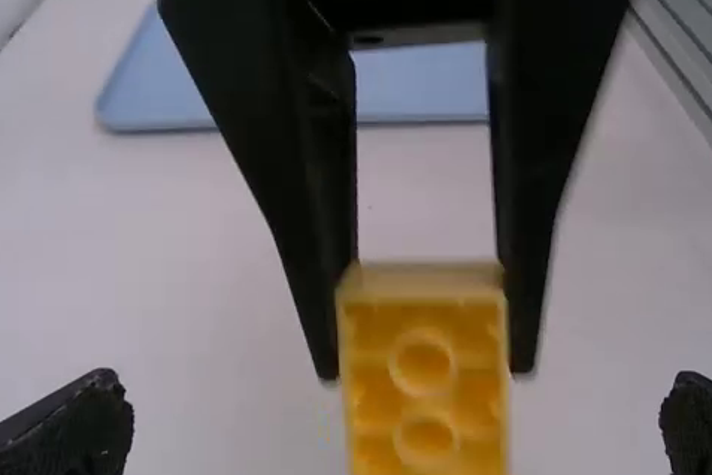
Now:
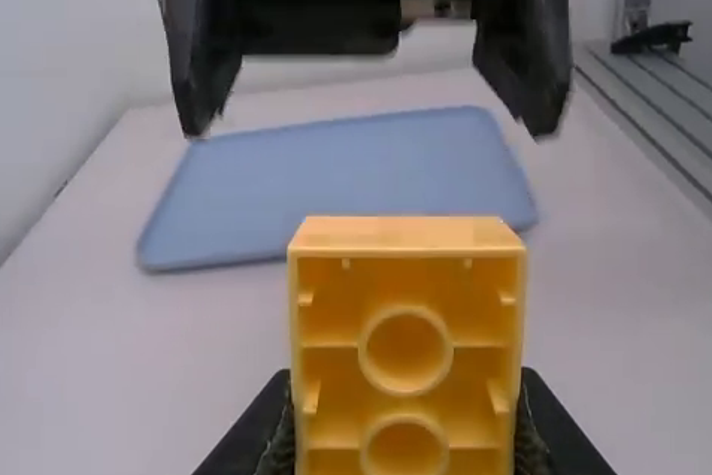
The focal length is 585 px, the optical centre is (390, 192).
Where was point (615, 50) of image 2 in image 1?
out of view
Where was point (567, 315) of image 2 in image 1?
hidden
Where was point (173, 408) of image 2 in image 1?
[134, 278]
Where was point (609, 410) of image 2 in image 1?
[572, 312]
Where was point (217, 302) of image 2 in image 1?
[181, 171]
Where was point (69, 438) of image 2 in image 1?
[25, 300]
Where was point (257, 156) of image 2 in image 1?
hidden
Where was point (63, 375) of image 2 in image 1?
[18, 236]
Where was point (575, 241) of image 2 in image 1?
hidden
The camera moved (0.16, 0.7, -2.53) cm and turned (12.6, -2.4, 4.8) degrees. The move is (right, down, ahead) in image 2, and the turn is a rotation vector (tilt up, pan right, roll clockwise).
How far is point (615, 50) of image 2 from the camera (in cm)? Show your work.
Match in image 1: out of view, so can't triangulate
Depth: about 83.3 cm
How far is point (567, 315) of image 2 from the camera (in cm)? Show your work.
Match in image 1: hidden, so can't triangulate
Depth: about 43.9 cm
